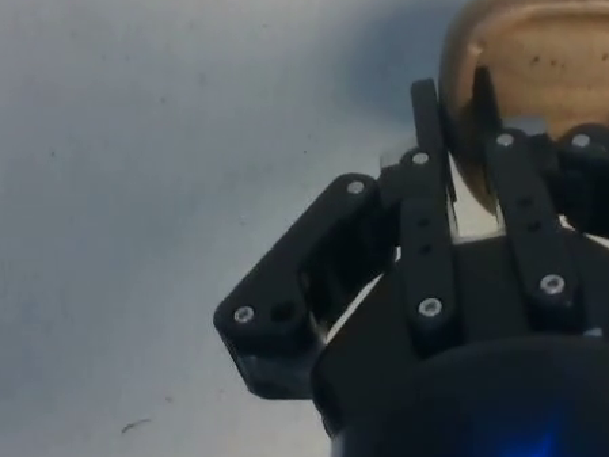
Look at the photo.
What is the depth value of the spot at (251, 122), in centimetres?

31.4

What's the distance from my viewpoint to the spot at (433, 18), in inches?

11.5

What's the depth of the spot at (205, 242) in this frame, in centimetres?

34.5

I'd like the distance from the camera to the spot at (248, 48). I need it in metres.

0.297

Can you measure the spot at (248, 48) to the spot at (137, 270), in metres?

0.111

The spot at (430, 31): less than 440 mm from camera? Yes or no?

yes

